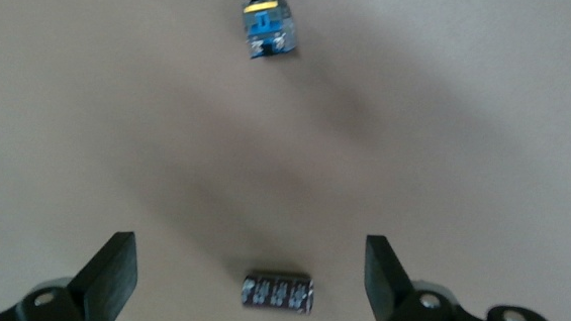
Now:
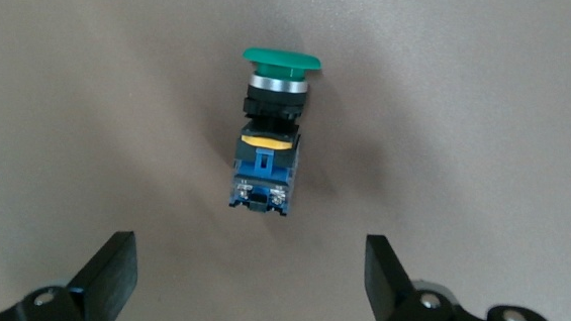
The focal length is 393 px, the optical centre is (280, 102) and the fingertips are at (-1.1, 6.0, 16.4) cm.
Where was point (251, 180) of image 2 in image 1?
[259, 35]
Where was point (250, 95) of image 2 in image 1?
out of view
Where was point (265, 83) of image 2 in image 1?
out of view
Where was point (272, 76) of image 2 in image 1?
out of view
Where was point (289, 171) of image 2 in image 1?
[281, 21]
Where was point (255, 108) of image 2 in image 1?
out of view
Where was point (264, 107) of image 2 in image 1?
out of view
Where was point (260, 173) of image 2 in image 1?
[263, 29]
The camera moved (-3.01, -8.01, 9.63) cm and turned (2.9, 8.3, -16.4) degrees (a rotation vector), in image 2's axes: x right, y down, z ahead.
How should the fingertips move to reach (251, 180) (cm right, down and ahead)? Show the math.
In image 1: (259, 35)
Lens distortion: small
With the camera's turn undone = (259, 35) rotated by (-2.9, -8.3, 16.4) degrees = (219, 43)
Parallax in y = 43 - 180 = -137 px
Pixels from centre = 43 - 102 = -59 px
Depth = (focal length * move down - pixels from centre * move ahead) / parallax = (393 * (-8.01) - (-59) * 9.63) / (-137) = (-3147.93 - (-568.17)) / (-137) = -2579.76 / (-137) = 18.8 cm
Right of the camera = (x - centre x) * depth / focal length = (251 - 280) * 18.8 / 393 = -1.4 cm
Down from the camera = (y - centre y) * depth / focal length = (180 - 102) * 18.8 / 393 = 3.7 cm
Offset = (right, down, depth) - fingertips = (-1.4, 3.7, 18.8) - (-1.1, 6.0, 16.4) = (-0.3, -2.3, 2.4) cm
Between the fingers? no
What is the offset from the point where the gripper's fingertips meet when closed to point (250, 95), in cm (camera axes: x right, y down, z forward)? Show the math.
In image 1: out of view, so can't triangulate
Depth by eye ≈ 19.0 cm
Right of the camera = (x - centre x) * depth / focal length = (250 - 280) * 19.0 / 393 = -1.5 cm
Down from the camera = (y - centre y) * depth / focal length = (95 - 102) * 19.0 / 393 = -0.3 cm
Offset = (right, down, depth) - fingertips = (-1.5, -0.3, 19.0) - (-1.1, 6.0, 16.4) = (-0.4, -6.3, 2.6) cm
Between the fingers? no
